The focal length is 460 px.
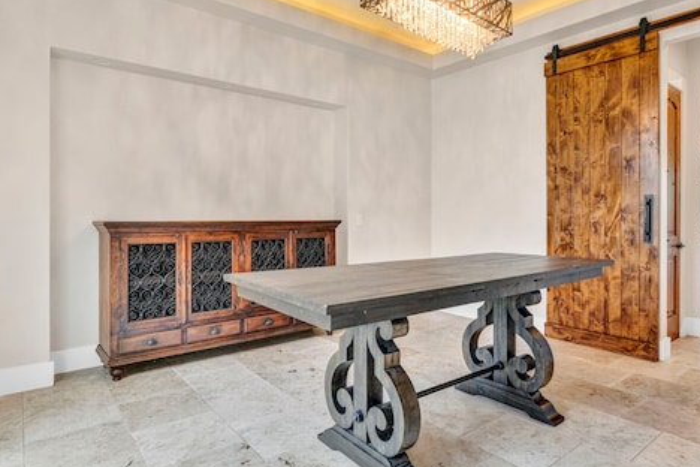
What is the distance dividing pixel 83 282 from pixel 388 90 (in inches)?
139

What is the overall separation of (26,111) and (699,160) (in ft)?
18.7

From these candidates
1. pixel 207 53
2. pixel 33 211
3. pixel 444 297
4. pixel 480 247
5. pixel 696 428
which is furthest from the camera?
pixel 480 247

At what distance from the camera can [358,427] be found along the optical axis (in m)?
2.18

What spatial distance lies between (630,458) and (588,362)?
1.54 meters

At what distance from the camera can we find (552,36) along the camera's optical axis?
13.6 ft

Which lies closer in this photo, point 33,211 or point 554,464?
point 554,464

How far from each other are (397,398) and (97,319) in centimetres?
270

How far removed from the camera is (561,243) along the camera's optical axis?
4.24 meters

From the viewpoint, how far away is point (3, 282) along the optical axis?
10.1 ft

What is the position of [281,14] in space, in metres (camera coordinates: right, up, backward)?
(-0.59, 1.92, -3.96)

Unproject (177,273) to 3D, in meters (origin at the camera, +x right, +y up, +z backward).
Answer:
(-1.29, -0.29, -3.50)

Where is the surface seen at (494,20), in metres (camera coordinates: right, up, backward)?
(0.88, 1.30, -2.71)

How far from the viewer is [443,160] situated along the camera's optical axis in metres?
5.48

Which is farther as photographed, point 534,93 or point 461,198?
point 461,198

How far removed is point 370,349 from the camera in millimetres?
2064

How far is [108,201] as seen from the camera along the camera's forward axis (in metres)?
3.64

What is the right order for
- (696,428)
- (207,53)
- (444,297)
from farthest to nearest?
(207,53)
(696,428)
(444,297)

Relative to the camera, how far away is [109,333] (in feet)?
10.7

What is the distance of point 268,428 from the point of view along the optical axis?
8.36ft

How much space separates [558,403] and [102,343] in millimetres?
3196

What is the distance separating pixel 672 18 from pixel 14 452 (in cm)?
510
